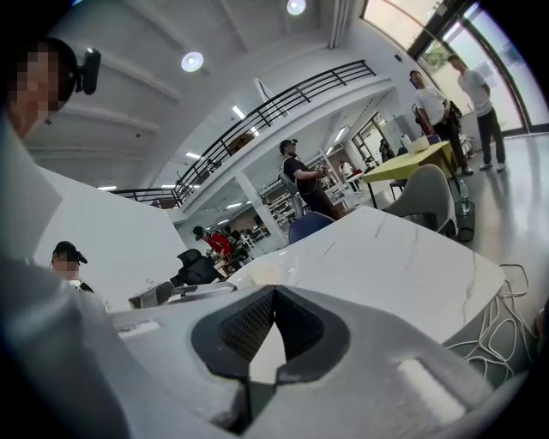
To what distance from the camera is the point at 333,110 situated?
2.492 metres

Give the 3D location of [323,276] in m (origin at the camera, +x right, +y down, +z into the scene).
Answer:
(0.143, 0.167, 0.353)

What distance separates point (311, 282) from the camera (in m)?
0.360

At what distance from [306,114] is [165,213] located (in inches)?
145.86

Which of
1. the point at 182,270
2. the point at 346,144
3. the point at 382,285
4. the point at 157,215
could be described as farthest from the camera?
the point at 346,144

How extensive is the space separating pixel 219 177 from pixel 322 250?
3.569 meters

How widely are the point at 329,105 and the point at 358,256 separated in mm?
3836

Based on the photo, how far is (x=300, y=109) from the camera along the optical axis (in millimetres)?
2566

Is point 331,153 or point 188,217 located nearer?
point 188,217

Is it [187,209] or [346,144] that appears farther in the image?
[346,144]

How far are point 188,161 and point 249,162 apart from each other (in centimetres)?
427.7

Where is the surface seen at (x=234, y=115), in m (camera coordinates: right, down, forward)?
(-1.690, -4.348, 4.377)

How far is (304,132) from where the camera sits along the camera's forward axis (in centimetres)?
305.5

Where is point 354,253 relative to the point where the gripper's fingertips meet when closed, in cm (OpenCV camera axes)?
(25.0, 4.9, 25.0)

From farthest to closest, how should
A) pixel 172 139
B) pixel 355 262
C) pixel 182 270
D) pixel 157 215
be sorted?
1. pixel 172 139
2. pixel 157 215
3. pixel 182 270
4. pixel 355 262

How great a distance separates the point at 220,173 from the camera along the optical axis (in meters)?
3.237

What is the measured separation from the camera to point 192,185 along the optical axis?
12.654 feet

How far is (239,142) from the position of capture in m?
3.388

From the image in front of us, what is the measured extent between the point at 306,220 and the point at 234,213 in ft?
15.555

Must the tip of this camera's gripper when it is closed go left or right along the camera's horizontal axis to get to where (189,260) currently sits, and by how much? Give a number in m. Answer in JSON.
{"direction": "left", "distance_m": 0.975}

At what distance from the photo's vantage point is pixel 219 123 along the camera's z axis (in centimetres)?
435.9

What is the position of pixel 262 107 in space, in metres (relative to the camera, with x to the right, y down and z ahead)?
(-0.348, -3.128, 2.924)

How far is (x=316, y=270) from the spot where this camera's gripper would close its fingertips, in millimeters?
349

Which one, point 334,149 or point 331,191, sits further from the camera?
point 334,149

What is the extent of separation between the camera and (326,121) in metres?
2.954

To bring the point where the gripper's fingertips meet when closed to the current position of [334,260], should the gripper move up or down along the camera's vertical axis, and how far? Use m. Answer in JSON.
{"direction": "down", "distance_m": 0.077}

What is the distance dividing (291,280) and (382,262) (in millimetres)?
291
